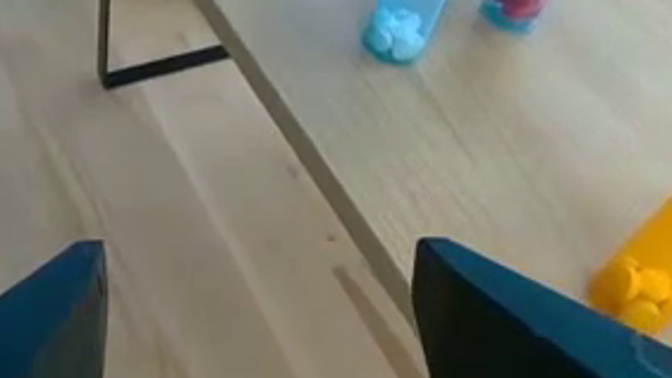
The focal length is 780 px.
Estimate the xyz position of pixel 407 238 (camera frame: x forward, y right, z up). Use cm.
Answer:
(23.9, 2.0, -1.4)

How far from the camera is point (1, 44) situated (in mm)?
430

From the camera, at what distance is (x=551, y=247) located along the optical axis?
25.1 centimetres

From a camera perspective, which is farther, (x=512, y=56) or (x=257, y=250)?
(x=257, y=250)

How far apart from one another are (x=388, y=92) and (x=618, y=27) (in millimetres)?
114

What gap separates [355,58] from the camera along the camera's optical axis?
0.923 ft

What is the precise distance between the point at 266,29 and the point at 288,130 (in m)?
0.043

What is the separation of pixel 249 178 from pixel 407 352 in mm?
121

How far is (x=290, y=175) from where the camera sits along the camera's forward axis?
1.410ft

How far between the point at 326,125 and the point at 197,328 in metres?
0.147

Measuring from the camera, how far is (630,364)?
0.075 m

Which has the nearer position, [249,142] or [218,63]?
[249,142]

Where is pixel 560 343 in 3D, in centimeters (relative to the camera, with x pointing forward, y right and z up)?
(7.9, 2.1, -1.4)

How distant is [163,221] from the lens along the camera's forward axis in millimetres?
390

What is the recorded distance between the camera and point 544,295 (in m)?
0.092

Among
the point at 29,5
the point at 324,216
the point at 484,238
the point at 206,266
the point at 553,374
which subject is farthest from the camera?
the point at 29,5

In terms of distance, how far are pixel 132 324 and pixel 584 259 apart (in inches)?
7.87

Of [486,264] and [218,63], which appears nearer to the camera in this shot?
[486,264]

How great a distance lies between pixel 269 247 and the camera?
0.399 m

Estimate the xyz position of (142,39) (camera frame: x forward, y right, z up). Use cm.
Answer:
(46.2, -11.9, 9.2)

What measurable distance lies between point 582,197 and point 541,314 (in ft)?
0.627

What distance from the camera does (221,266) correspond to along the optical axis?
1.260ft

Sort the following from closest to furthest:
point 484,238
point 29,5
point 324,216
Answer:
point 484,238, point 324,216, point 29,5
